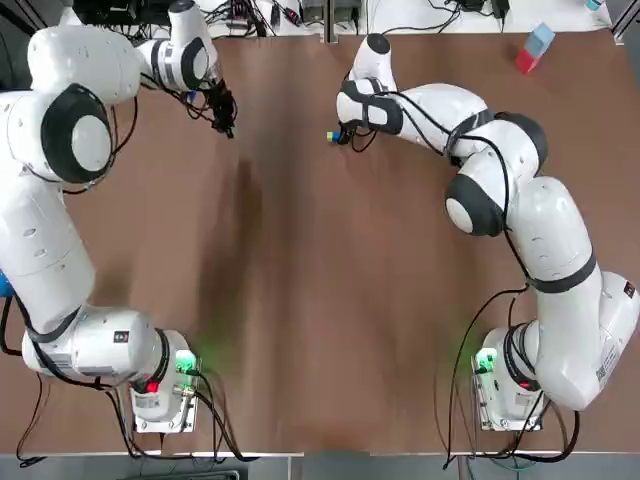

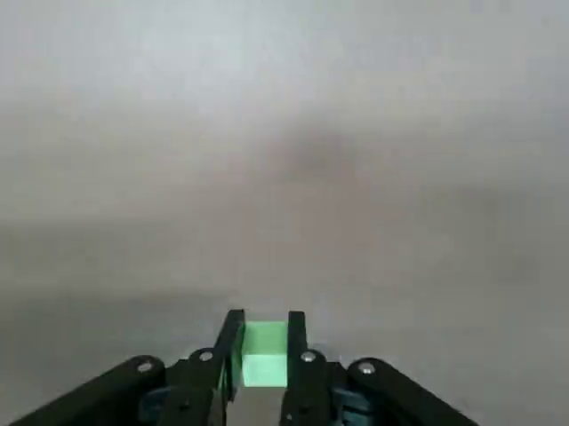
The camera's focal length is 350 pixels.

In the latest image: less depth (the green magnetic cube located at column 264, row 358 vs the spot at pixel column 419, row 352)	The green magnetic cube located at column 264, row 358
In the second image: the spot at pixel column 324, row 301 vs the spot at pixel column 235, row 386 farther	The spot at pixel column 324, row 301
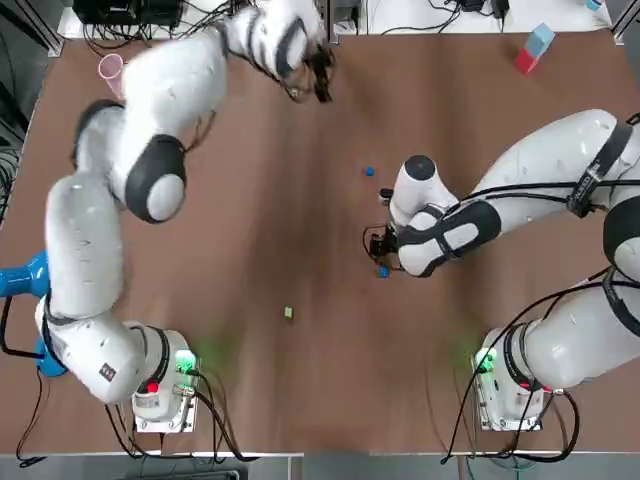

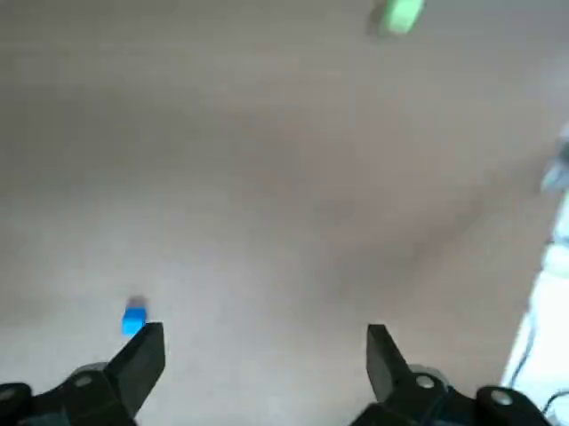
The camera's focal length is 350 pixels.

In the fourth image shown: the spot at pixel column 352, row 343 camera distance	17.4 inches
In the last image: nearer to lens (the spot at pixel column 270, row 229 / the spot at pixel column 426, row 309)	The spot at pixel column 270, row 229
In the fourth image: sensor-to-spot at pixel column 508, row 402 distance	3.4 inches
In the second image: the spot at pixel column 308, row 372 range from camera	3.9 inches
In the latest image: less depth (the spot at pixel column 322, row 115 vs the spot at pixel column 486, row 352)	The spot at pixel column 322, row 115
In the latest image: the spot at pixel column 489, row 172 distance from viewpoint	14.7 inches
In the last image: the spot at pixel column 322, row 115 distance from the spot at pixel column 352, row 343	11.3 inches
